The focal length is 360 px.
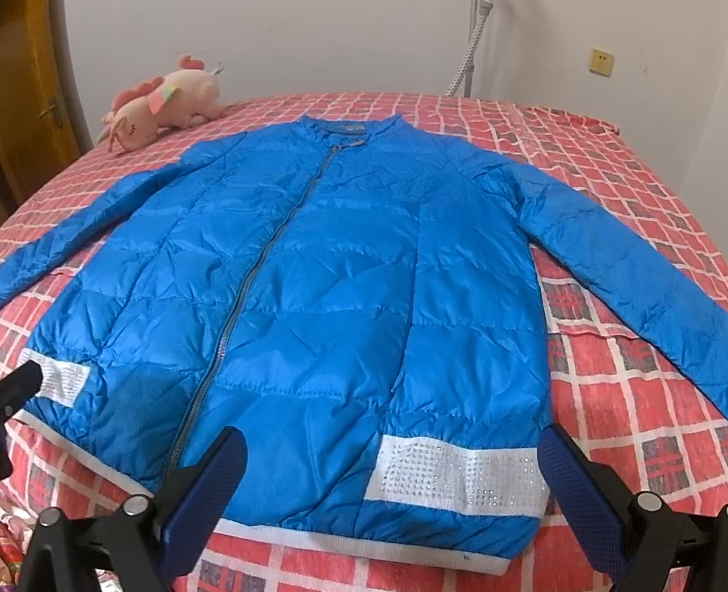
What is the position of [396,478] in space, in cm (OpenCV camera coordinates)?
(1.6, 9.3, 16.7)

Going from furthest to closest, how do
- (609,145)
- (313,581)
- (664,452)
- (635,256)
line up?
(609,145) > (635,256) > (664,452) > (313,581)

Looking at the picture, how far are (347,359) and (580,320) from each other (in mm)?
200

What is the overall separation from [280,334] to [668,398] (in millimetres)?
303

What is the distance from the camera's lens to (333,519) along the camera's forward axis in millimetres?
157

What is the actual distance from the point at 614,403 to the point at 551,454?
172mm

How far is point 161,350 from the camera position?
23.1cm

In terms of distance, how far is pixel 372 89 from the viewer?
113.2 cm

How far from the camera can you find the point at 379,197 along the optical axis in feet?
1.194

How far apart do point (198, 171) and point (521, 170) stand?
426 millimetres

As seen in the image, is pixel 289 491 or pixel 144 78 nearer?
pixel 289 491

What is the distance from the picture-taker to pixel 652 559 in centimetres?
3.7

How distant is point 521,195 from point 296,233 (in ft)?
0.774

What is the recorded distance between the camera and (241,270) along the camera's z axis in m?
0.287

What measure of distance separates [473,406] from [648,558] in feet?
0.534

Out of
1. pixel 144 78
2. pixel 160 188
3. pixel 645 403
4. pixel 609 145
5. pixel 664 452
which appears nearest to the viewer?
pixel 664 452

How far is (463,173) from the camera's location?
419 mm

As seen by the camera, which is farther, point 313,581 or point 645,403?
point 645,403

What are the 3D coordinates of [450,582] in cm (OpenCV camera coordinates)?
(4.3, 15.0, 14.1)

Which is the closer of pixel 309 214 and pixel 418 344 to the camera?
pixel 418 344

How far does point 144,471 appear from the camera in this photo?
169 mm

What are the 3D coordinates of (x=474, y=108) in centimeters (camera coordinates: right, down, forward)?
(23.8, -42.9, 70.7)

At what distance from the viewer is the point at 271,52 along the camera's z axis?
108.2 centimetres
